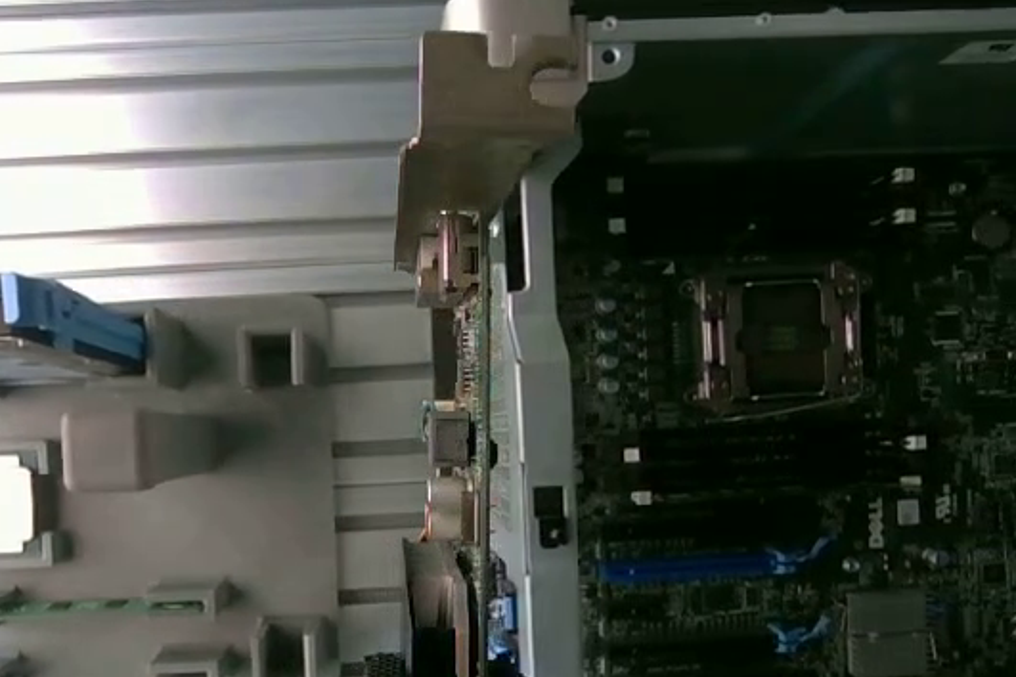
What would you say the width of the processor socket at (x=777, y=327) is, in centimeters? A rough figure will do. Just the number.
9
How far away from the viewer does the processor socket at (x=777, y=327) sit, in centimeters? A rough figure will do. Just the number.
39
